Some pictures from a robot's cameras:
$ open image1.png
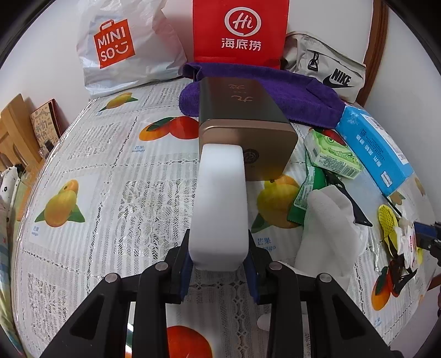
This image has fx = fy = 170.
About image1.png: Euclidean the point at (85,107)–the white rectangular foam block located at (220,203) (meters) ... 0.409
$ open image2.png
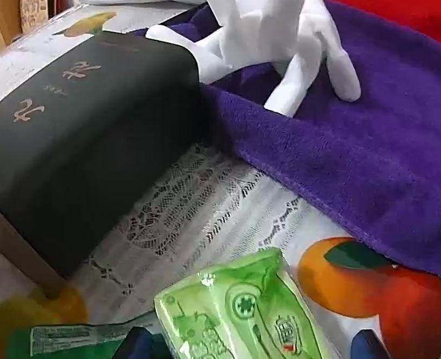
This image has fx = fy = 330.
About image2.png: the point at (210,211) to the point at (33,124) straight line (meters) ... 0.094
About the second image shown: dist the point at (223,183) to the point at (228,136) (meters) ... 0.025
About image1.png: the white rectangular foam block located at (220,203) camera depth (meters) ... 0.091
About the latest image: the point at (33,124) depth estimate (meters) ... 0.121
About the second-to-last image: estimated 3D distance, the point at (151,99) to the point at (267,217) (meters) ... 0.278
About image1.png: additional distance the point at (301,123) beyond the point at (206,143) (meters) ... 0.115
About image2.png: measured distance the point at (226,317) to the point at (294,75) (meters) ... 0.146
